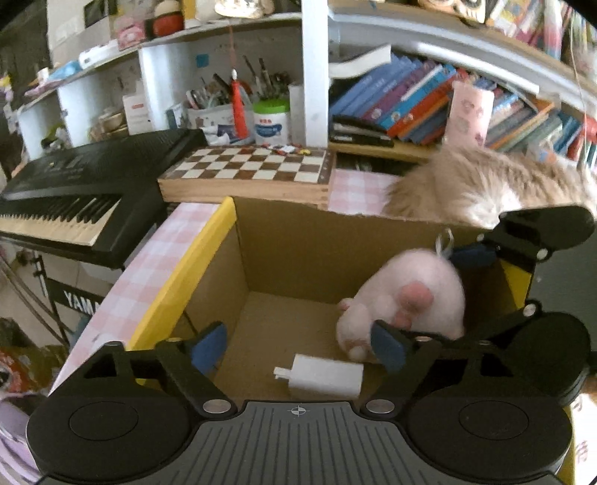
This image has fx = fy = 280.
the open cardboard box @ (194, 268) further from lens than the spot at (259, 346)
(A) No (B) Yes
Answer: A
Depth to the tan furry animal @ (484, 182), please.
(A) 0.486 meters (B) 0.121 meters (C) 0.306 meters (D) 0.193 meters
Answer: C
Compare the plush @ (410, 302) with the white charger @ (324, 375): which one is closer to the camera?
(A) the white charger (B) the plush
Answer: B
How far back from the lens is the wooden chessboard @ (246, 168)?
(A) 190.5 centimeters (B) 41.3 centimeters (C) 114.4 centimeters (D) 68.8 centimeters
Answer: B
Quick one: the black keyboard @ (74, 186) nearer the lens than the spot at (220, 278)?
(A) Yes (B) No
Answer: B
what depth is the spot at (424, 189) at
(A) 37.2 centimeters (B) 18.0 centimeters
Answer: A
